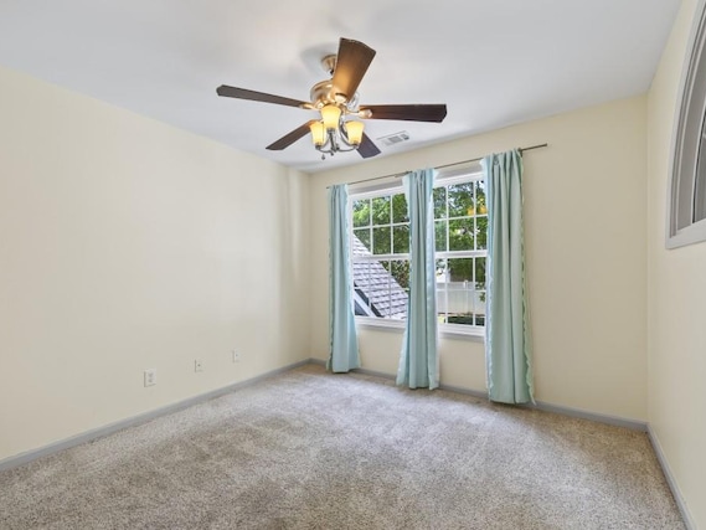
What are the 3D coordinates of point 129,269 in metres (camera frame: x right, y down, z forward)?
(-1.74, 0.04, 2.81)

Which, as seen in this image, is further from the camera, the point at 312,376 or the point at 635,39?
the point at 312,376

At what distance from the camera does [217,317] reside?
3.47 m

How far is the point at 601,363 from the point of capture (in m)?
2.75

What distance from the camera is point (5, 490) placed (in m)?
1.98

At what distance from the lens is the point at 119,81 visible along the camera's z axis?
237cm

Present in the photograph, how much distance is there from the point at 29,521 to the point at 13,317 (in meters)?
1.17

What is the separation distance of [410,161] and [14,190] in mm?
3154

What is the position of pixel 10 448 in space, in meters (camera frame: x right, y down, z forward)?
(-2.09, 1.12, 2.20)

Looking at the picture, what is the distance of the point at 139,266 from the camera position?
287 centimetres

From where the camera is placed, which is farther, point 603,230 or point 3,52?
point 603,230

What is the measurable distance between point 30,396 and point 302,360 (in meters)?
2.59

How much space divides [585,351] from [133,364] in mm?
3559

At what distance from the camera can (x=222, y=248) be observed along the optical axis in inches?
139

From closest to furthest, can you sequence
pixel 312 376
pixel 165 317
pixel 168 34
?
1. pixel 168 34
2. pixel 165 317
3. pixel 312 376

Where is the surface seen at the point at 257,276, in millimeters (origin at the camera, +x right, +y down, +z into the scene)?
(-1035, 120, 3889)

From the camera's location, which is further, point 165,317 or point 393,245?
point 393,245

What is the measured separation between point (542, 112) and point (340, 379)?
3152mm

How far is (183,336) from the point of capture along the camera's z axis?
3.17 meters

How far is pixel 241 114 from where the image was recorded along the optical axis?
2862 millimetres

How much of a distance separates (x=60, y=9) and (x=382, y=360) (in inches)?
145

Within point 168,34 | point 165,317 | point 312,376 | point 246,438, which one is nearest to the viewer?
point 168,34

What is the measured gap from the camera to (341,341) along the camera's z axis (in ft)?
13.4
